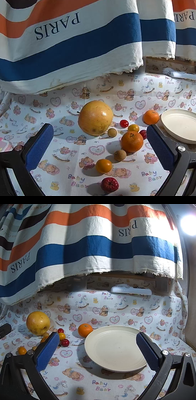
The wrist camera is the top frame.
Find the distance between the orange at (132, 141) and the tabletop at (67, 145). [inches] I'd say 5.7 in.
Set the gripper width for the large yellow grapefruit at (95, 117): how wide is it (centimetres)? About 7.4 cm, judging by the image.
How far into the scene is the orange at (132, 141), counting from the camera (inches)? Roughly 7.9 in.
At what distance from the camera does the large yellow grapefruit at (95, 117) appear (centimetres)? About 23.1 cm from the camera.
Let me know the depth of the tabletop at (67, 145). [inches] Maybe 9.0 in.
